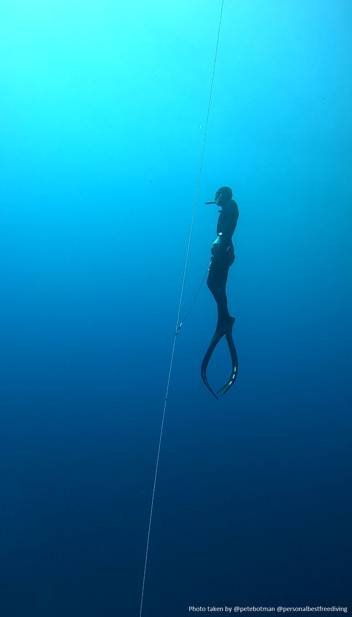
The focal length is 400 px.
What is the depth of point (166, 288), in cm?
516.1
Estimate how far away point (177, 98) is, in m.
5.165
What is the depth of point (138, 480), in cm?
508.9
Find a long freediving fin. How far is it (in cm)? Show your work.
Location: (232, 353)
Edge pixels: (216, 399), (231, 317)
Apparent size = sqrt((231 - 216)**2 + (399 - 317)**2) = 83 px
Real size ~ 101.2 cm
Distance from the camera = focal length * real size / apparent size = 400 * 101.2 / 83 = 487.7 cm
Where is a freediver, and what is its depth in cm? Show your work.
Location: (222, 279)
Edge pixels: (216, 397), (225, 186)
Apparent size = sqrt((225 - 216)**2 + (397 - 186)**2) = 211 px
Real size ~ 257.0 cm
Distance from the camera = focal length * real size / apparent size = 400 * 257.0 / 211 = 487.2 cm
